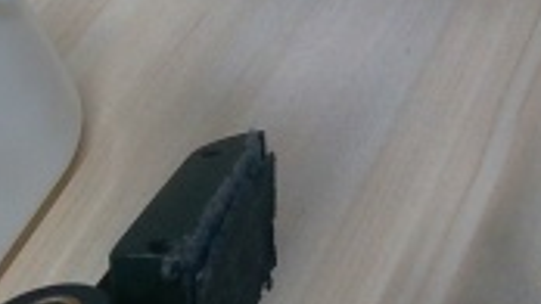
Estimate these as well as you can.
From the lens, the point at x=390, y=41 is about 0.170 meters away.
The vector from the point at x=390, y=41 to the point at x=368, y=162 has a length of 0.034 meters.
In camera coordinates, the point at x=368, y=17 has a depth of 0.174 meters.
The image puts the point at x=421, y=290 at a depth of 0.143 meters.
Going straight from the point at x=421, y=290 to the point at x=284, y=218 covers 0.035 meters.
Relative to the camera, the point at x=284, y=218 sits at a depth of 0.155 meters.
